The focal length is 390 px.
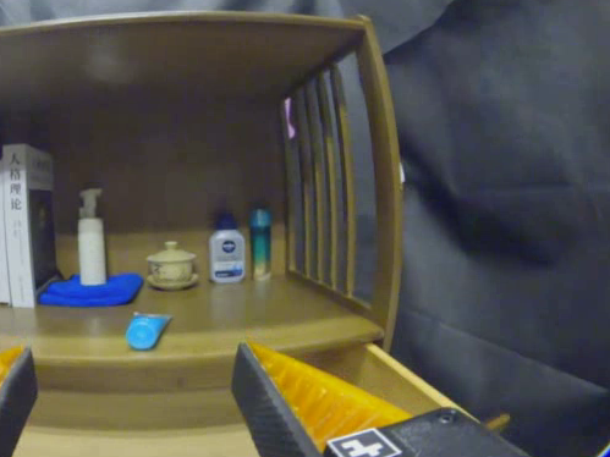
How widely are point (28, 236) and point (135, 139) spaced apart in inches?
11.03

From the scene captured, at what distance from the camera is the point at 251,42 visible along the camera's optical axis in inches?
15.97

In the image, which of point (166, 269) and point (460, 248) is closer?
point (166, 269)

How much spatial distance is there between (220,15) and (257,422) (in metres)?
0.393

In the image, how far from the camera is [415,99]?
0.928m

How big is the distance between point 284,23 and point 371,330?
1.256ft

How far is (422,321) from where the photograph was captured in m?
0.978

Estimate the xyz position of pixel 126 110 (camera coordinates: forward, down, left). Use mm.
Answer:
(609, -241, 302)

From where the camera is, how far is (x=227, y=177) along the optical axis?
2.253 feet

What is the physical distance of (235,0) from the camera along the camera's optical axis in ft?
3.278

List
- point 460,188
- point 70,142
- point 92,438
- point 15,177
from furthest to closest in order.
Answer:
point 460,188
point 70,142
point 15,177
point 92,438

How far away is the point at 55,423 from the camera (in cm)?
32.5

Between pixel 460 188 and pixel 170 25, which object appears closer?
pixel 170 25

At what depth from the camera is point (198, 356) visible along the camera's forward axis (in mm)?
354

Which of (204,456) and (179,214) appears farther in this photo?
(179,214)

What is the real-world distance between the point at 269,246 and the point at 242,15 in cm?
46.2

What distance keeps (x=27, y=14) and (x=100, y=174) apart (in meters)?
0.741

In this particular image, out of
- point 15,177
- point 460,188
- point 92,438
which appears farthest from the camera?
point 460,188

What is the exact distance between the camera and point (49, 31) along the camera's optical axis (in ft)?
0.923

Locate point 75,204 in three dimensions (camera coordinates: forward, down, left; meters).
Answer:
(0.587, -0.044, 0.388)

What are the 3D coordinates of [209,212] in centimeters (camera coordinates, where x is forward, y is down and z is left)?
(67.9, -3.3, 16.8)

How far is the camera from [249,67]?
494mm

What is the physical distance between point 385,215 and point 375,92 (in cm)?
14.7
